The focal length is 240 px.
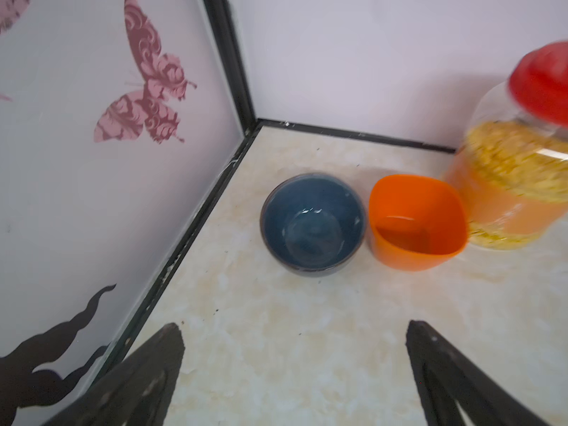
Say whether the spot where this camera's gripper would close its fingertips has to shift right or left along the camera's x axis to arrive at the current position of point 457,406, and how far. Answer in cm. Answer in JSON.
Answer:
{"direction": "right", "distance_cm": 5.3}

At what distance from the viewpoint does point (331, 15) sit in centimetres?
37.4

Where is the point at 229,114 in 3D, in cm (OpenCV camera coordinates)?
(-11.8, -20.0, 51.4)

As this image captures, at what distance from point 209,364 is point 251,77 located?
0.488m

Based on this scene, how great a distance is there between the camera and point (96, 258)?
31.7cm

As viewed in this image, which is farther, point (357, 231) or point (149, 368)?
point (357, 231)

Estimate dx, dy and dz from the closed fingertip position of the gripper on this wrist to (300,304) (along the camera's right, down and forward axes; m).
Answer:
(0.018, 0.062, 0.212)

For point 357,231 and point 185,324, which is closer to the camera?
point 357,231

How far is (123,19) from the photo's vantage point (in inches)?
11.41

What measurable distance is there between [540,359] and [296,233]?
0.974 feet

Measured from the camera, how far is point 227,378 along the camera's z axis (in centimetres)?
27.8

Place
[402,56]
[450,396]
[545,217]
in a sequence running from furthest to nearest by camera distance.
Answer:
1. [402,56]
2. [545,217]
3. [450,396]

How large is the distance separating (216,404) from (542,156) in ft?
1.330

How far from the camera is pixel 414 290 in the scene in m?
0.300

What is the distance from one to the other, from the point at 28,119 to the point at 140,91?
0.421ft

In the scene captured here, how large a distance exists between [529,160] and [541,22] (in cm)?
22.5

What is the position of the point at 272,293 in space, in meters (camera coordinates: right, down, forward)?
(-0.015, 0.100, 0.322)

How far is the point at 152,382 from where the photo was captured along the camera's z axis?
8.5 centimetres

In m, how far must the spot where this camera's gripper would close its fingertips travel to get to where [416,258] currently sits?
0.212

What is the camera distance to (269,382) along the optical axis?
0.271 m

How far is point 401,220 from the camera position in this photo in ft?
1.145

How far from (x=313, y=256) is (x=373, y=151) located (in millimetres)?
231

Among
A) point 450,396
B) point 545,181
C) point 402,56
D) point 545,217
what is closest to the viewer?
point 450,396

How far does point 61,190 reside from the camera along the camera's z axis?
0.267 metres

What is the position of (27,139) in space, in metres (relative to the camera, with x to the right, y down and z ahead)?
(-0.246, -0.066, 0.234)

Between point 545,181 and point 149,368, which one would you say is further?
point 545,181

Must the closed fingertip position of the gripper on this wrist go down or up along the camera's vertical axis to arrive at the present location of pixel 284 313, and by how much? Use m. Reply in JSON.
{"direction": "down", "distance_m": 0.072}
